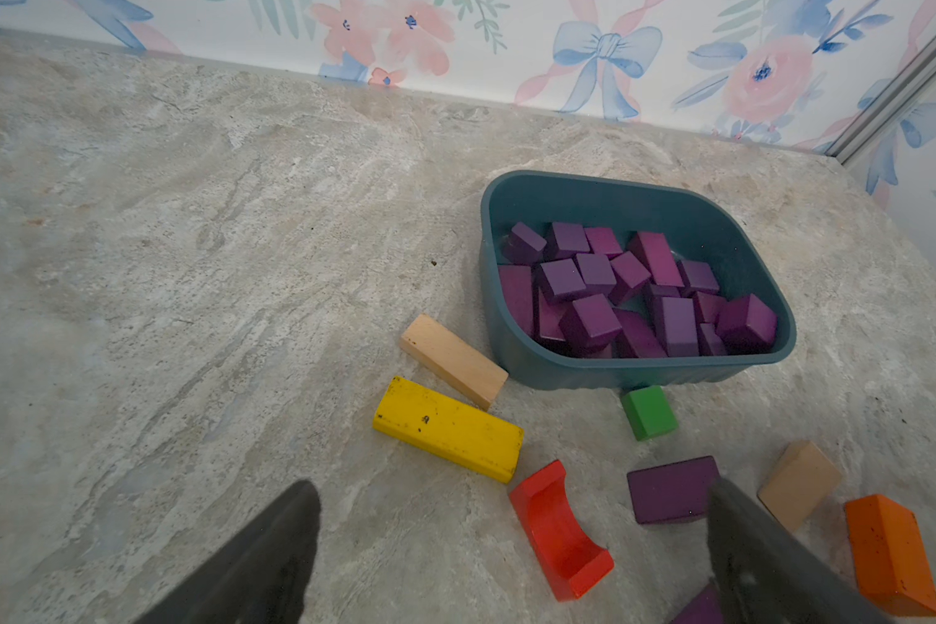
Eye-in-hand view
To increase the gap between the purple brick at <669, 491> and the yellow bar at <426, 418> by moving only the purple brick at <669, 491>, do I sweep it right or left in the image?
right
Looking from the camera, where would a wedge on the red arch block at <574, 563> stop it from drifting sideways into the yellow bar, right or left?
left
